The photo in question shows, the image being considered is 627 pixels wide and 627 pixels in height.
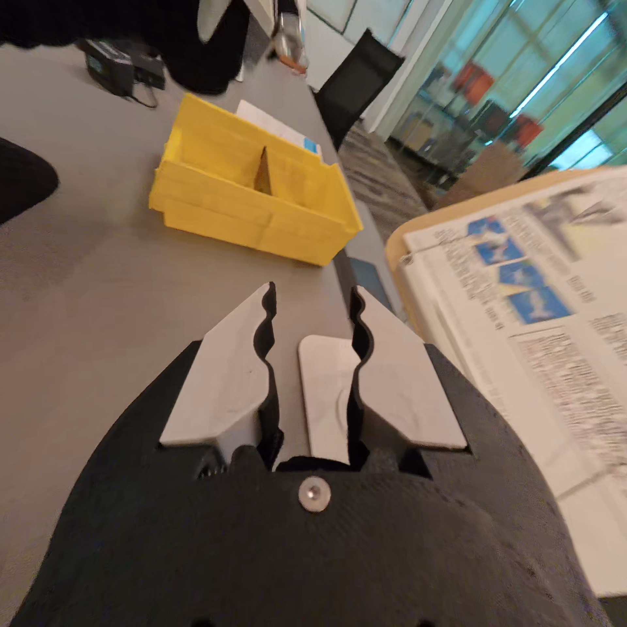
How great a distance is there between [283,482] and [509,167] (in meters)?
3.550

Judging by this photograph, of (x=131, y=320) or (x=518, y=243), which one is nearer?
(x=518, y=243)

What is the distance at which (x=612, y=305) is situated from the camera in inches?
7.70

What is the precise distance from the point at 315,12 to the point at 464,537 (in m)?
5.489

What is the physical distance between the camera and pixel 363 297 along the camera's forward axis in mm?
119

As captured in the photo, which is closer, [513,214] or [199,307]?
[513,214]

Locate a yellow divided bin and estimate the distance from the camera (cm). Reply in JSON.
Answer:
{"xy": [251, 207], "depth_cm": 35.9}

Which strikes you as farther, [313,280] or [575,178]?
[313,280]

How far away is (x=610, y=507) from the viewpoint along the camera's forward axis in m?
0.144

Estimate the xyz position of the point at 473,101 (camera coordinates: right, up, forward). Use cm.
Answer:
(258.6, 342.5, 425.5)

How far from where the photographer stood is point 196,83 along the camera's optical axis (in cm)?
23.1

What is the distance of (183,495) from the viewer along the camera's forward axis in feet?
0.161

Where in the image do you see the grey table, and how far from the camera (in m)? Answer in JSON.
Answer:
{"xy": [85, 305], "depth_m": 0.265}

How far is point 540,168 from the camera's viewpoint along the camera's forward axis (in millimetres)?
1316

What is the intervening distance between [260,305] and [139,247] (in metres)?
0.308

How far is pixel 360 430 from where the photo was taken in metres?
0.075

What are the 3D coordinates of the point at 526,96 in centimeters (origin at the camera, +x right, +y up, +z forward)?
(361.2, 367.8, 445.2)

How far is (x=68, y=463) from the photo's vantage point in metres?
0.197

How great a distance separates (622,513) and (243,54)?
384 millimetres
